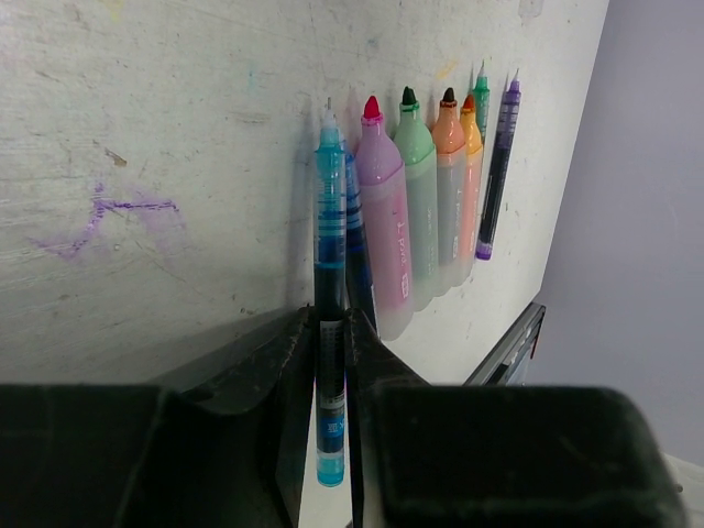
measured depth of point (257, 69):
11 centimetres
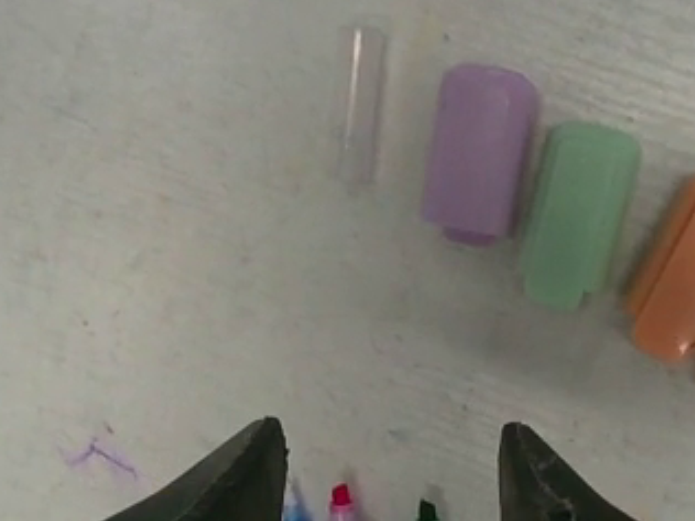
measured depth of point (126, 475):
28 centimetres
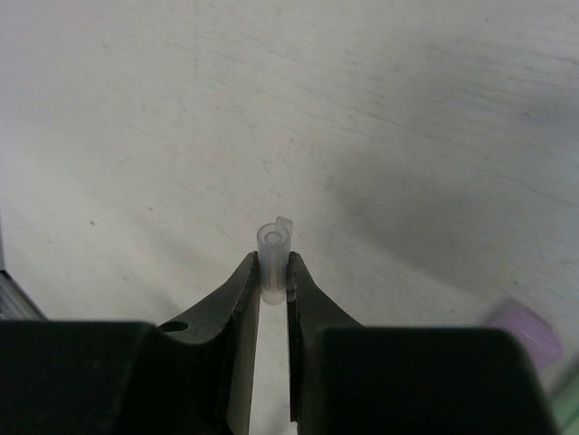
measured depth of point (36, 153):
40 centimetres
